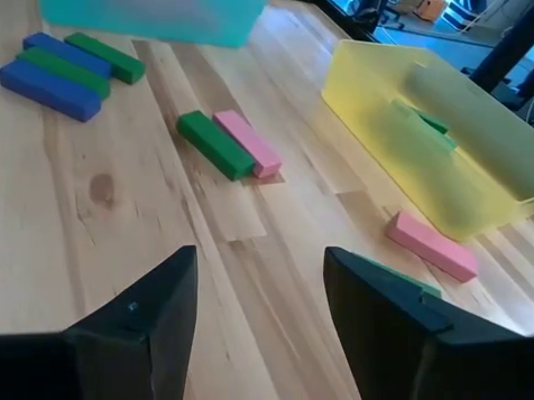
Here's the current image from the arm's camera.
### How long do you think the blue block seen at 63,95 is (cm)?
8 centimetres

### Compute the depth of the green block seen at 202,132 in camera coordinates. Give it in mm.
311 millimetres

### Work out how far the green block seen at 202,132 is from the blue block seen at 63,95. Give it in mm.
114 millimetres

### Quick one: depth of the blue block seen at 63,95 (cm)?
29 centimetres

